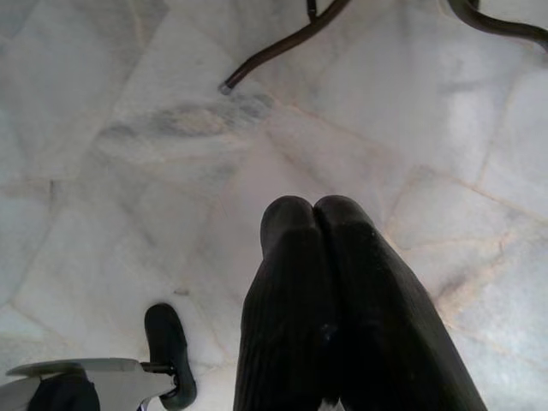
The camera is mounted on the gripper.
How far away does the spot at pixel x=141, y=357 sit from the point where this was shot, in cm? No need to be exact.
That's 66 cm.
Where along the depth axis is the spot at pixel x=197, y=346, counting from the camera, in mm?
647 mm from the camera.
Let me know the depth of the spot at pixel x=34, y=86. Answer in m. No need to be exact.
Estimated at 0.83 m.
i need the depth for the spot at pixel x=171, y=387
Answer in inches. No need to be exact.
The camera is 24 in from the spot at pixel x=171, y=387.
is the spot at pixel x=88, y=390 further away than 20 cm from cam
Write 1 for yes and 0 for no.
1
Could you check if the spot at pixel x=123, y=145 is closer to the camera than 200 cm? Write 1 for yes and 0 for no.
1
